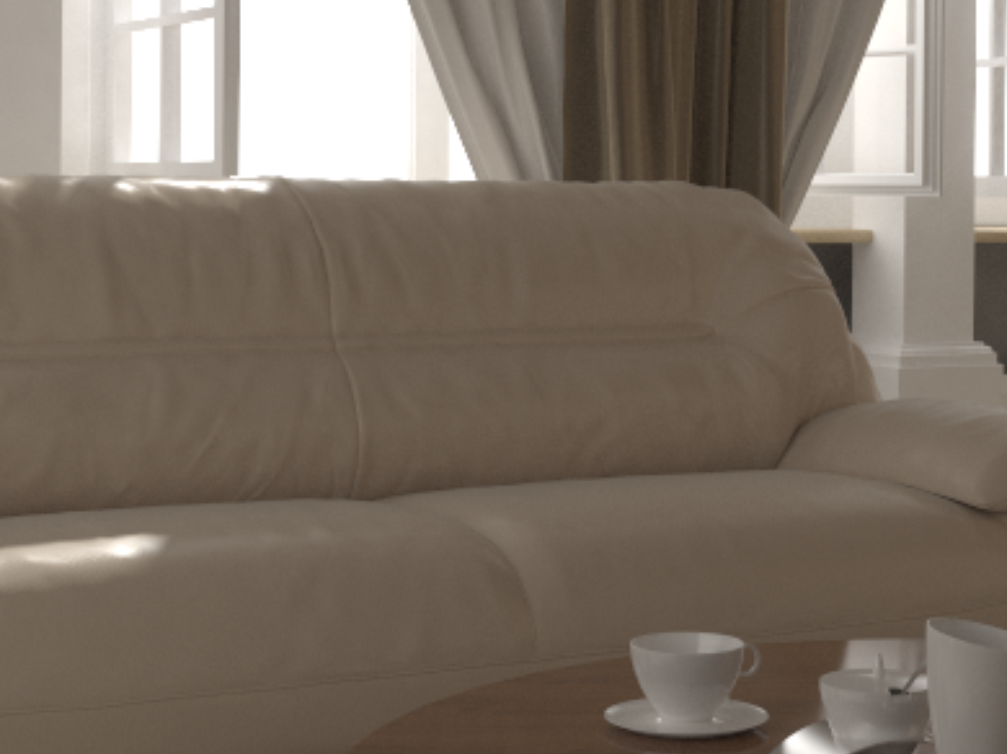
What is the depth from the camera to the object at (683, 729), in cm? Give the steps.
Edges: (606, 717), (768, 719)
Physical span across the view ≈ 14.8 cm
Span in the image = √((768 − 606)² + (719 − 717)²) = 162 px
Focal length ≈ 2290 px
Depth = focal length × physical span ÷ span in the image = 2290 × 14.8 ÷ 162 = 209.2 cm
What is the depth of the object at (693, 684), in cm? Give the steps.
Edges: (633, 664), (757, 664)
Physical span across the view ≈ 11.4 cm
Span in the image = 757 − 633 = 124 px
Depth = focal length × physical span ÷ span in the image = 2290 × 11.4 ÷ 124 = 210.5 cm
